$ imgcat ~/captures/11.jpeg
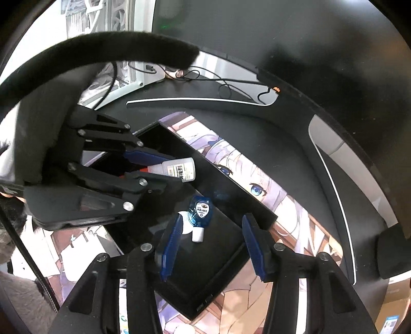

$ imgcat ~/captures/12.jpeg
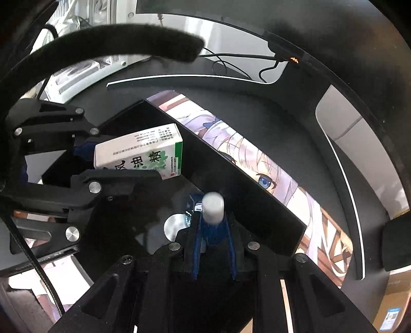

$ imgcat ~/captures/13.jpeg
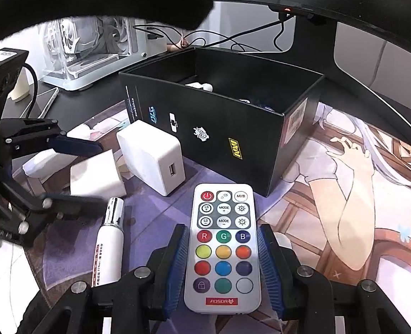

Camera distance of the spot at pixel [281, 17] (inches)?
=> 11.7 in.
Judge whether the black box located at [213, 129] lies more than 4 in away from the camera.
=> Yes.
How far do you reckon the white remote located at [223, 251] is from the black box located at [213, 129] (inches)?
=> 3.5 in.
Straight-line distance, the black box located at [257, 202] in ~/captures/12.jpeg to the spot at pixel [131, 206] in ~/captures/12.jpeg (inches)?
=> 4.8 in.
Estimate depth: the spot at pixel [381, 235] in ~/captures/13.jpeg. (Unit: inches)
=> 5.1 in.
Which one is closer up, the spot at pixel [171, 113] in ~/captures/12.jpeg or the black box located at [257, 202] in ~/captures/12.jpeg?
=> The black box located at [257, 202] in ~/captures/12.jpeg.
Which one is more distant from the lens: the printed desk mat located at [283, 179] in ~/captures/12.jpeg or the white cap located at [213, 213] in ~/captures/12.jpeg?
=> The printed desk mat.
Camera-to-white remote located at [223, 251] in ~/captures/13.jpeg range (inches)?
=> 4.6 in.
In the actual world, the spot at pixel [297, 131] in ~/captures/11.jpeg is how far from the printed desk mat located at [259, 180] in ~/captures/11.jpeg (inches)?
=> 6.8 in.
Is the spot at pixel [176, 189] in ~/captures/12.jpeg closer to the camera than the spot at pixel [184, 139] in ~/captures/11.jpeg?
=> Yes.
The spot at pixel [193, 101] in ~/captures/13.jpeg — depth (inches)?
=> 6.3 in.
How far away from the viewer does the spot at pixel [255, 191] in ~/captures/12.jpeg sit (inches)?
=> 4.3 in.
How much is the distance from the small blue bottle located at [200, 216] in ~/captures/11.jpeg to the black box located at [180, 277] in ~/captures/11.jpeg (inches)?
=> 3.1 in.
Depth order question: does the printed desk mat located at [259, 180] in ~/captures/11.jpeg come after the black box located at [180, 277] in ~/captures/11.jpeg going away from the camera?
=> Yes.
